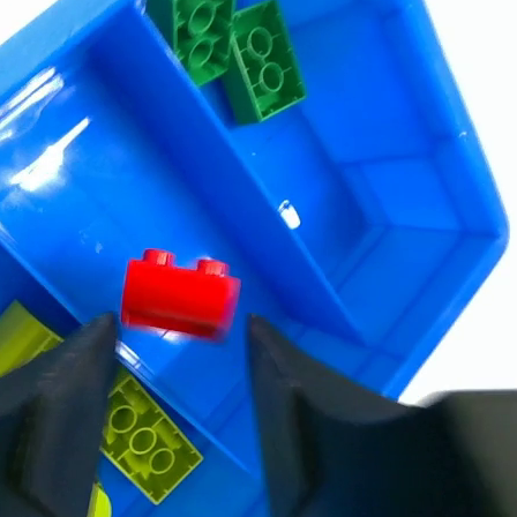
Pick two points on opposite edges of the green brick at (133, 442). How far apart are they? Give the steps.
Physical size ≈ 3.2 cm
Edges: (113, 463), (164, 413)
Apparent size = √((164 − 113)² + (463 − 413)²) = 71 px
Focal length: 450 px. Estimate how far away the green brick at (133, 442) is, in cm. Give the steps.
Distance from the camera = focal length × physical size / apparent size = 450 × 3.2 / 71 = 20.3 cm
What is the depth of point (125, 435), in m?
0.205
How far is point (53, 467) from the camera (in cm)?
9.0
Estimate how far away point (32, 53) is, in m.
0.111
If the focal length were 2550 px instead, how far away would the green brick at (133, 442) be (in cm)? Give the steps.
Distance from the camera = focal length × physical size / apparent size = 2550 × 3.2 / 71 = 114.9 cm
